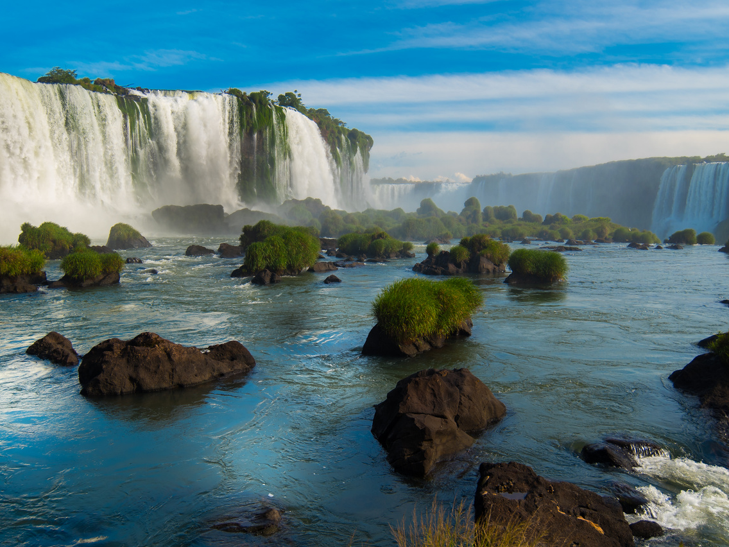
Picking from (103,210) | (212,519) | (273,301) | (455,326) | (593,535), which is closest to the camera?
(593,535)

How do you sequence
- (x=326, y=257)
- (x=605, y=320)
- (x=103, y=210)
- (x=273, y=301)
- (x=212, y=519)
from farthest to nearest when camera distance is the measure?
1. (x=103, y=210)
2. (x=326, y=257)
3. (x=273, y=301)
4. (x=605, y=320)
5. (x=212, y=519)

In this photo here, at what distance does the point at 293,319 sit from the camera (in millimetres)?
19751

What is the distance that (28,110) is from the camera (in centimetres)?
4971

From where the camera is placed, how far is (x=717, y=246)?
62.6m

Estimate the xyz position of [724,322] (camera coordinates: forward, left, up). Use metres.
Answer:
(19.14, -12.14, -1.67)

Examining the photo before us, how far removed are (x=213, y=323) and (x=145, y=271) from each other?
15.0m

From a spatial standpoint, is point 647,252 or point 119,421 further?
point 647,252

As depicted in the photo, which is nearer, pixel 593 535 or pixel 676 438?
pixel 593 535

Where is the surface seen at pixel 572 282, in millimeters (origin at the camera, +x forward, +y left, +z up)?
(31070, -11354, -537)

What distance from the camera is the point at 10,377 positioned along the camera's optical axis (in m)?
12.3

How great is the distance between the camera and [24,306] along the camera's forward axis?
21.1 metres

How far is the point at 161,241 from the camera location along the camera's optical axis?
56426 mm

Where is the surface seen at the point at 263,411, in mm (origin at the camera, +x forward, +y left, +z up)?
(10521, 1892, -2594)

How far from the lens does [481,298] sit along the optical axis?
17.7 m

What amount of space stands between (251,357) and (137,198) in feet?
204

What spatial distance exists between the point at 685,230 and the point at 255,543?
2897 inches

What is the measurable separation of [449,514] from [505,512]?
1130 millimetres

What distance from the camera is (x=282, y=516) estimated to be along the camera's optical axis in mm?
6717

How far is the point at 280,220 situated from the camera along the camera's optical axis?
72955 millimetres

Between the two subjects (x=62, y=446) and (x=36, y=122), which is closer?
(x=62, y=446)

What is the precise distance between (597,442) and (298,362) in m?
7.50

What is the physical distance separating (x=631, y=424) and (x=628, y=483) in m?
2.52
